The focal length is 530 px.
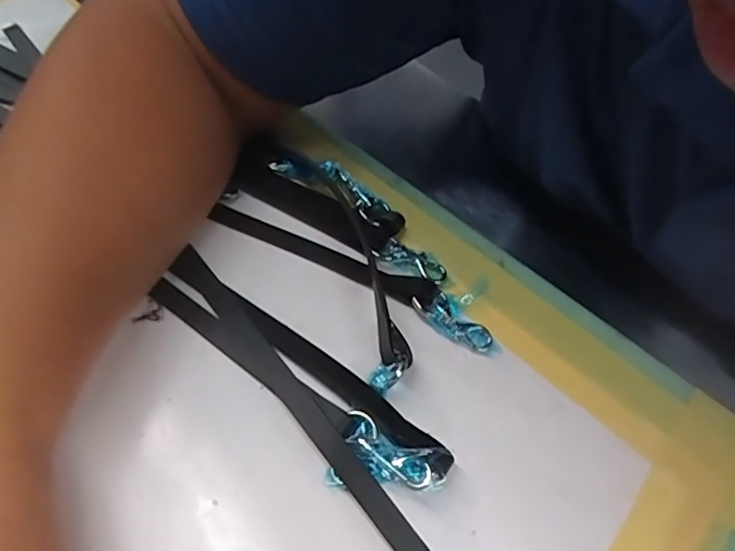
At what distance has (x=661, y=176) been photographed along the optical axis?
24.9cm

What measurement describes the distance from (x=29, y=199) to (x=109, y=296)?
52 mm

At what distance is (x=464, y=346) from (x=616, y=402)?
8.4cm

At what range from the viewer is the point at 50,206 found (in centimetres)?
22.2

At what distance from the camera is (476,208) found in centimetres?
35.2

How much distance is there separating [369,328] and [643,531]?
16.6cm

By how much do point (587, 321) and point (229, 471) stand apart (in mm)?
211

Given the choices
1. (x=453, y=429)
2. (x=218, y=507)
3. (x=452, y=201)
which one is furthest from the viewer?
(x=452, y=201)

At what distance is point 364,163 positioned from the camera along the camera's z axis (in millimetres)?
353

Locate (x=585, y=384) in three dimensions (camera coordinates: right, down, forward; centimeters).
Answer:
(11.8, 5.9, 28.5)

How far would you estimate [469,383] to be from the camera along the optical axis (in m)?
0.282

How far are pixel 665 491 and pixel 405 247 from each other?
0.597 feet

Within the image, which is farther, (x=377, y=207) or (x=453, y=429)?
(x=377, y=207)

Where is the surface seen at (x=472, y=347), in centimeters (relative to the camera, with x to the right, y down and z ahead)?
(5.8, 4.0, 29.0)

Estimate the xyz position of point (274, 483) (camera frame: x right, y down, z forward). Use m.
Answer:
(-0.044, 0.099, 0.250)

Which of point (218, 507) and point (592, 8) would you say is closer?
point (592, 8)

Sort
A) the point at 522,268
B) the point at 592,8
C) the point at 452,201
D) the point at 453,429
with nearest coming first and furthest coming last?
the point at 592,8 → the point at 453,429 → the point at 522,268 → the point at 452,201

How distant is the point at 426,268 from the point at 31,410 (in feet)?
0.672

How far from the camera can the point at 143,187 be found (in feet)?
0.844

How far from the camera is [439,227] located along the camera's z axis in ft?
1.083

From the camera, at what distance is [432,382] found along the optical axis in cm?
28.1

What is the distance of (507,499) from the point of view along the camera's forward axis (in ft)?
0.824
